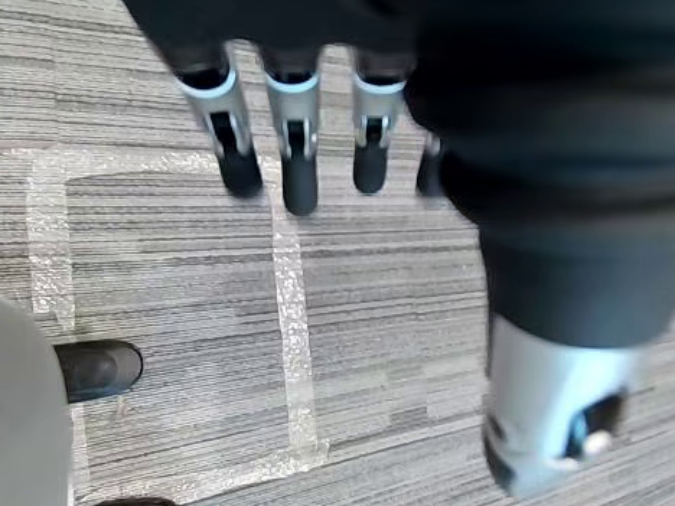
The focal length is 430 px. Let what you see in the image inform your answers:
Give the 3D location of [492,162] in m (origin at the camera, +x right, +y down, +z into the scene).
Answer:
(0.023, -0.013, 0.064)

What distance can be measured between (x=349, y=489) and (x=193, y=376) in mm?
274

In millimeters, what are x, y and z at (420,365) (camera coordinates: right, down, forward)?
(131, 177, 675)

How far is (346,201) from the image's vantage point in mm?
663

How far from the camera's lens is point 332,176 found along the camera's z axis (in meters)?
0.658

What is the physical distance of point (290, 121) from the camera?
133 millimetres

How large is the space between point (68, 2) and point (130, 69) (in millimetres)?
99

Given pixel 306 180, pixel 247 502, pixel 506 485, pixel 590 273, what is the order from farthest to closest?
pixel 247 502
pixel 306 180
pixel 506 485
pixel 590 273

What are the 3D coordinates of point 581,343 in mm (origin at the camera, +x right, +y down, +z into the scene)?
(37, 14, 65)

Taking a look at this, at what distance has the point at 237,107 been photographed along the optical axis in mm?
128

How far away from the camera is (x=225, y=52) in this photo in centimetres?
10.0

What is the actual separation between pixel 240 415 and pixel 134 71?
0.457 m

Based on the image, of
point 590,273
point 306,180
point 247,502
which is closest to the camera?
point 590,273

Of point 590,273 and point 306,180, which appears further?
point 306,180

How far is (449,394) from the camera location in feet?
2.262

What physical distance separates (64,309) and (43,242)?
7.8cm

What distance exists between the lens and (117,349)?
503 mm

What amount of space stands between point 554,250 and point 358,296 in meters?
0.589

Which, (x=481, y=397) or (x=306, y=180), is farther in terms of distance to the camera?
(x=481, y=397)

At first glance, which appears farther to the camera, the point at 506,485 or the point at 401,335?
the point at 401,335

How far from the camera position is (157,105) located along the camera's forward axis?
0.573 m

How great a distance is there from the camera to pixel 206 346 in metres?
0.556

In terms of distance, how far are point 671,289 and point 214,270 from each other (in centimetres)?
54.6
